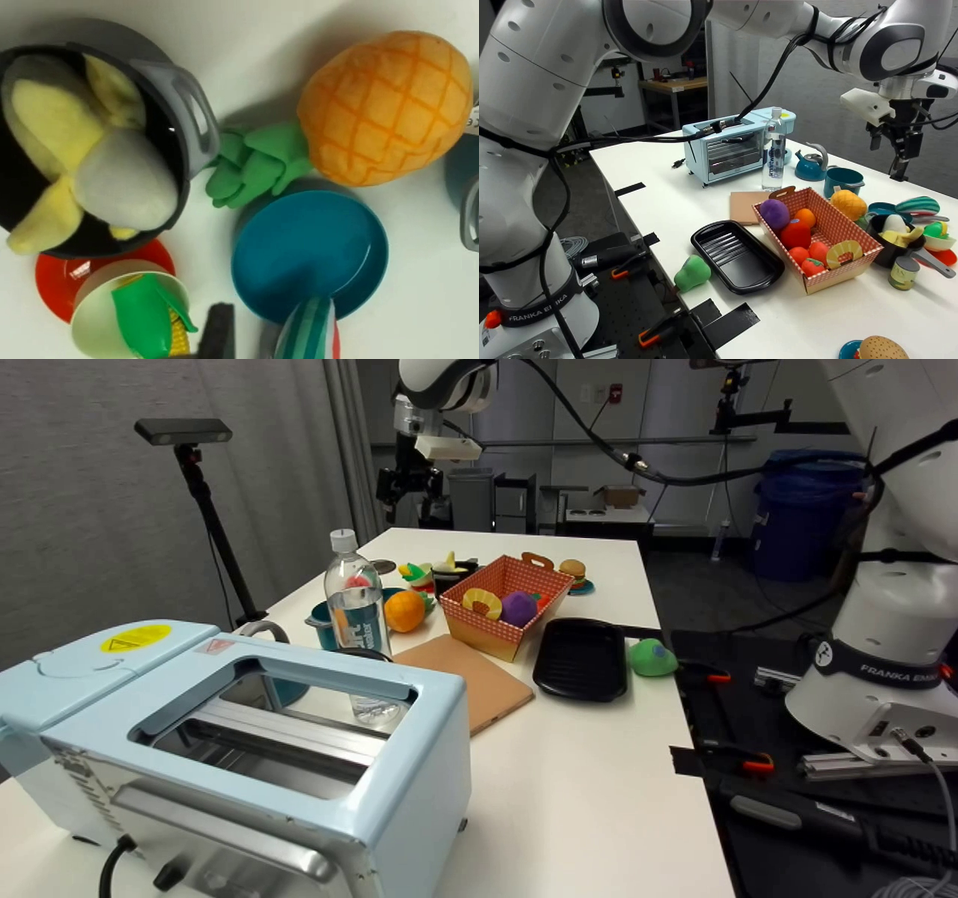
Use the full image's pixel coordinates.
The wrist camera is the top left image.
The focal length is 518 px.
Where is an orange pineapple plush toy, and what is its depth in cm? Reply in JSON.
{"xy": [390, 110], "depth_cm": 26.7}
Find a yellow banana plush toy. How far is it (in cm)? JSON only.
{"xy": [57, 126], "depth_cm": 25.5}
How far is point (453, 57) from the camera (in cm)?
27.2
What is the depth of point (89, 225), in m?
0.292
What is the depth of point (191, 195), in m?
0.363
